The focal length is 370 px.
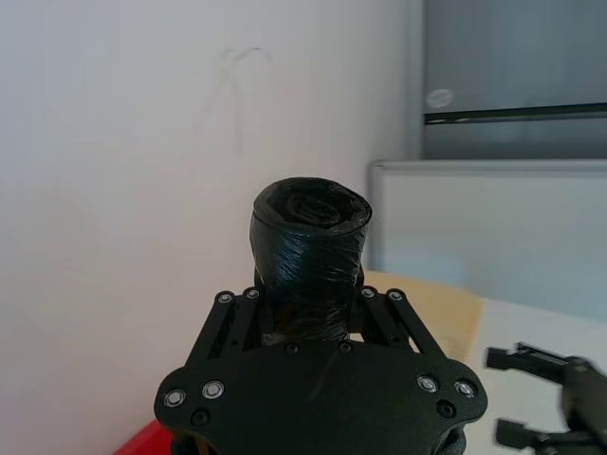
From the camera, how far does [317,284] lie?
0.487 feet

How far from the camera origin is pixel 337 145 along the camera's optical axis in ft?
2.173

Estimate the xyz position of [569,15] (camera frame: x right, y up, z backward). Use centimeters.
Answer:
(62.8, 50.3, -87.1)

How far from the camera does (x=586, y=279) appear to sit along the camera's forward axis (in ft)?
2.232

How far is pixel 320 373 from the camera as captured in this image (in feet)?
0.370

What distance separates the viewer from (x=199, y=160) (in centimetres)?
43.4

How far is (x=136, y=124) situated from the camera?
14.37 inches

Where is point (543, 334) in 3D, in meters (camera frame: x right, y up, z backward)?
(0.433, -0.188, -0.663)

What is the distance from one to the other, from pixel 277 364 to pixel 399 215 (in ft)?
2.373

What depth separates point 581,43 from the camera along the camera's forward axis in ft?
2.857

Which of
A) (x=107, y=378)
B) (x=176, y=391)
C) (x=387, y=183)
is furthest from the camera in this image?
(x=387, y=183)

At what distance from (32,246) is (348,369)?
1.014 ft

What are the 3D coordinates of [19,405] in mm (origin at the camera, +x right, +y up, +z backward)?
(-235, -146, -307)

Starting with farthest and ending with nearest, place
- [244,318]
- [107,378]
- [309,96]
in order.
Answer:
1. [309,96]
2. [107,378]
3. [244,318]

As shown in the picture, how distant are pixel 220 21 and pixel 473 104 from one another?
2.639 feet

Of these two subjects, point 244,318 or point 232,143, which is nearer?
point 244,318

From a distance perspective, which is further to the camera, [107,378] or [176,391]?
[107,378]

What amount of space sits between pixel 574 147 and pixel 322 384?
1077 mm

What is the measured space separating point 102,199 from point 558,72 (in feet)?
3.425

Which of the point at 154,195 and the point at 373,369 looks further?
the point at 154,195

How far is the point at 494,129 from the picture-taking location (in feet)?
3.233

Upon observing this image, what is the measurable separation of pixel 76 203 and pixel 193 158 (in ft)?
0.439

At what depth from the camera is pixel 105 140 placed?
344mm
